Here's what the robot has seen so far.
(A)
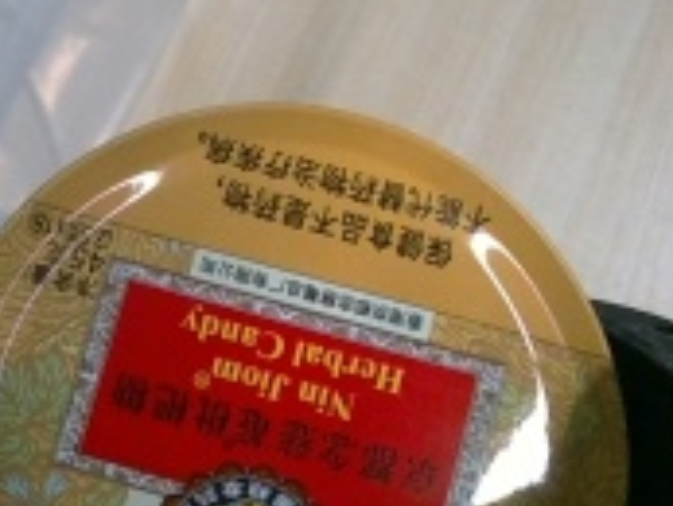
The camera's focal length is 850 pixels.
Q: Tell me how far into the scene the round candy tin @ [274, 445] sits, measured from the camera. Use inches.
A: 3.0
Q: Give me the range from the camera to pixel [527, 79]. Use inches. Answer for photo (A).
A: 10.1
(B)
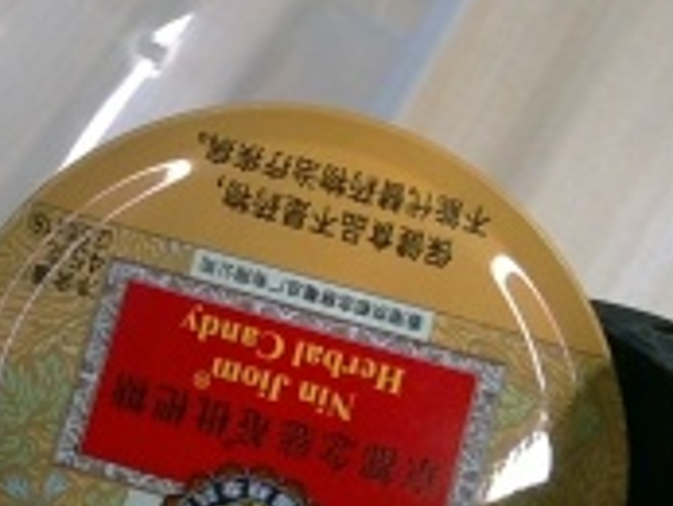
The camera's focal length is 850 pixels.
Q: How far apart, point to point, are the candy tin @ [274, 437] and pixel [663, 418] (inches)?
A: 1.5
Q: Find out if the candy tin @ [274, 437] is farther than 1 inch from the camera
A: yes
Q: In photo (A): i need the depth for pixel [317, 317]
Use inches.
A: 3.1
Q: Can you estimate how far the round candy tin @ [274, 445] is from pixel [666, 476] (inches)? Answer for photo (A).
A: 1.5
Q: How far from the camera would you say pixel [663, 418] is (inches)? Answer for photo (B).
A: 3.5
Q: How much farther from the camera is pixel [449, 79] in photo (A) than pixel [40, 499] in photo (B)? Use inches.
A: 7.0
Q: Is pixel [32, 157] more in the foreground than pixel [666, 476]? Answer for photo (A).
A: no
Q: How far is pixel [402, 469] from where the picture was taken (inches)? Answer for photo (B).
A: 3.1
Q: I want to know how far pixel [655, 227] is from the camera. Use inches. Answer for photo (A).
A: 9.8
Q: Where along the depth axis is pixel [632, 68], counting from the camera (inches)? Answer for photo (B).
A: 11.0
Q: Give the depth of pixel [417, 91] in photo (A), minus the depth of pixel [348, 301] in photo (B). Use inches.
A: 6.7
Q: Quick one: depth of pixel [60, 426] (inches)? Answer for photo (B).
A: 2.9
